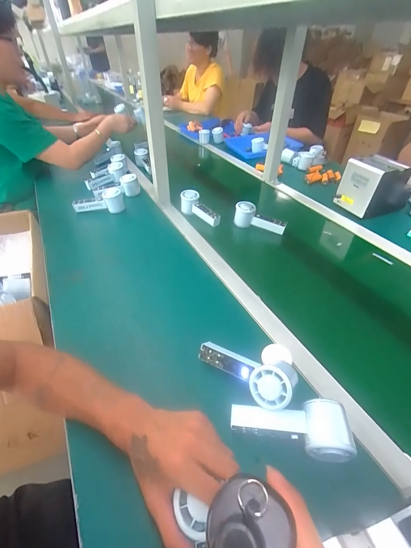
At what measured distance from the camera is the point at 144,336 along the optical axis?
39.55 inches

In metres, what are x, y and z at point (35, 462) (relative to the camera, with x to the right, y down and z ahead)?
(-0.291, 0.321, 0.442)

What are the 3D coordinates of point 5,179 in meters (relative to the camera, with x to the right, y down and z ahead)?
(-0.716, -0.339, 0.928)

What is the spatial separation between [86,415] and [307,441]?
0.925ft

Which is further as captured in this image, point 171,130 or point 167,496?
point 171,130

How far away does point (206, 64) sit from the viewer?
184.5cm

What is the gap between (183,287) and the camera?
2.932 ft

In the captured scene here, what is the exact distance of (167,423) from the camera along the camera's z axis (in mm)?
312

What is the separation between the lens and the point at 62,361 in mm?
382

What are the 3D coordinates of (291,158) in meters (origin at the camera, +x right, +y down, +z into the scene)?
(0.364, -0.488, 1.093)

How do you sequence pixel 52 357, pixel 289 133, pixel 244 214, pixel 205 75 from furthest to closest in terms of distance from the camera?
pixel 205 75
pixel 289 133
pixel 244 214
pixel 52 357

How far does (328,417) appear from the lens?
33.5 centimetres

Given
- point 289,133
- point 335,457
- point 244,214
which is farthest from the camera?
point 289,133

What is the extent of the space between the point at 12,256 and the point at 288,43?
3.283 feet

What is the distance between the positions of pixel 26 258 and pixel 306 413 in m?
0.819

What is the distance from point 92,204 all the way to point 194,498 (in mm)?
765

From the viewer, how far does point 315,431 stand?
0.327 meters

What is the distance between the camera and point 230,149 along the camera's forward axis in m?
1.276

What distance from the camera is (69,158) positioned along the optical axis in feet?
3.252

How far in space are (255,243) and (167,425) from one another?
605 millimetres

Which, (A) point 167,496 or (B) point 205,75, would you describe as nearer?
(A) point 167,496

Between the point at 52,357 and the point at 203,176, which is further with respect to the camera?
the point at 203,176

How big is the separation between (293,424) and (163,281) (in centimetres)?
67.2
